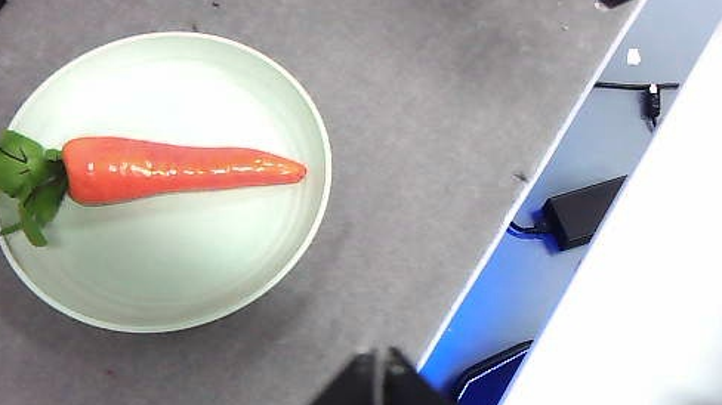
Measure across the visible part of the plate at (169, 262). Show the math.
True size: about 19.1 cm
Edge pixels: (153, 332), (181, 33)
Size in the image = sqrt((181 - 153)^2 + (332 - 33)^2) = 300 px
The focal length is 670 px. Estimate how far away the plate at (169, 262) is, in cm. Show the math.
Depth = focal length * true size / size in the image = 670 * 19.1 / 300 = 42.7 cm
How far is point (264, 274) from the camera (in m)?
0.404
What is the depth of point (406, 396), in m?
0.106
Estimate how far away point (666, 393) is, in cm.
38.6
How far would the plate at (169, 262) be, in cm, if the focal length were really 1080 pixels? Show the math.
Depth = focal length * true size / size in the image = 1080 * 19.1 / 300 = 68.8 cm
